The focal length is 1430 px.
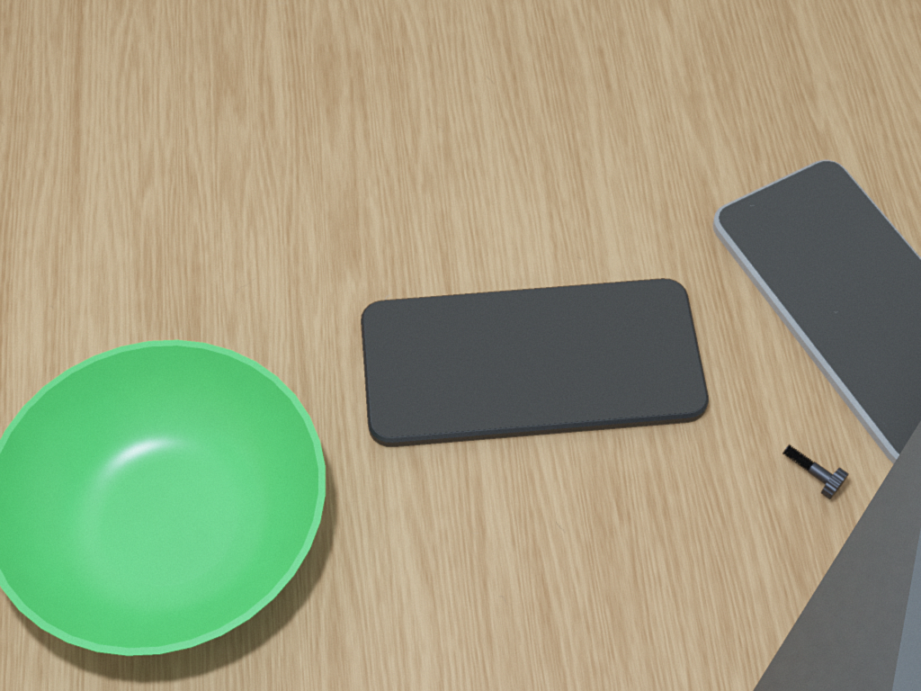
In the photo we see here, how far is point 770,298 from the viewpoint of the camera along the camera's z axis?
68.5 centimetres

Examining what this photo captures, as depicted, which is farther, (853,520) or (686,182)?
(686,182)

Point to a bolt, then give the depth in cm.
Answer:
[818, 471], 63.6 cm

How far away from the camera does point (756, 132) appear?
74.3cm

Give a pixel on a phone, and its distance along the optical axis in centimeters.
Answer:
(838, 289), 68.6 centimeters

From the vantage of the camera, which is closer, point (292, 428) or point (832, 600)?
point (832, 600)

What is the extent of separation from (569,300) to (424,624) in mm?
172

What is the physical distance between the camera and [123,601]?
61.0 cm

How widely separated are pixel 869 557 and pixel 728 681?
23.6cm

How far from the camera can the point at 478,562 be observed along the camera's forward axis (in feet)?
2.049

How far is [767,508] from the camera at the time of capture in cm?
63.8

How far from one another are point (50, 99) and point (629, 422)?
351 mm

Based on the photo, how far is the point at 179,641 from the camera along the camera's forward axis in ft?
1.875

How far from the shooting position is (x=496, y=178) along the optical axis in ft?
2.389

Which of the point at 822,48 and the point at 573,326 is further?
the point at 822,48

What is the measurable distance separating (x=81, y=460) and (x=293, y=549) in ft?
0.366

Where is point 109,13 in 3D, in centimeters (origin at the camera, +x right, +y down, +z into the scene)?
(-19.3, -18.2, 78.3)

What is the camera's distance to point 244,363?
629 mm

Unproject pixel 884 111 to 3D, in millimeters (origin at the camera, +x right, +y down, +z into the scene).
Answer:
(223, -123, 751)
